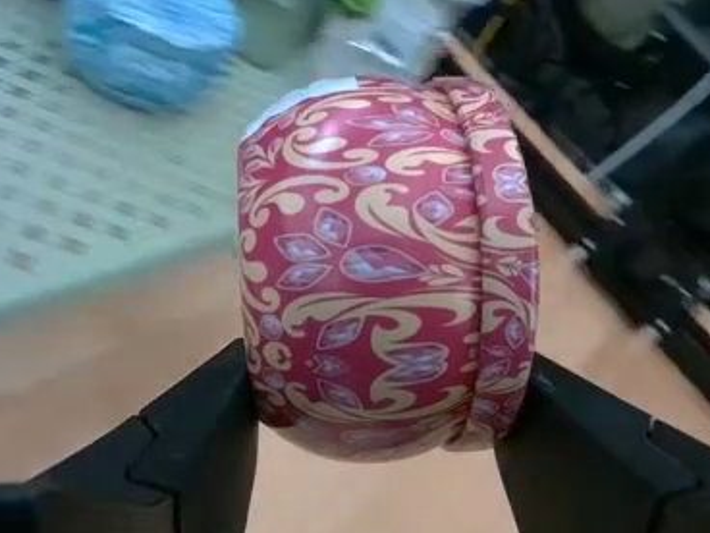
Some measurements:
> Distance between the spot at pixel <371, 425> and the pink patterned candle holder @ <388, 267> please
2.3 centimetres
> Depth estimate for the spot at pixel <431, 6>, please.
25.6 centimetres
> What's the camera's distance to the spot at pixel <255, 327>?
8.7 centimetres
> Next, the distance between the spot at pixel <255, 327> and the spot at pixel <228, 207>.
15.3 centimetres
